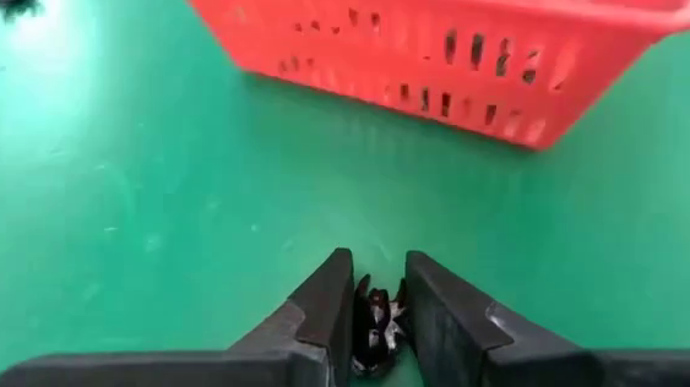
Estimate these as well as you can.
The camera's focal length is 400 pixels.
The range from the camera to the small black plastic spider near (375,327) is 103 mm.
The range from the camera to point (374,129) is 144 mm.
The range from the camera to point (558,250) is 115 mm.
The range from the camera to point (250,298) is 117 mm.
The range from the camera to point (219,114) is 155 mm.
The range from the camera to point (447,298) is 76 mm.
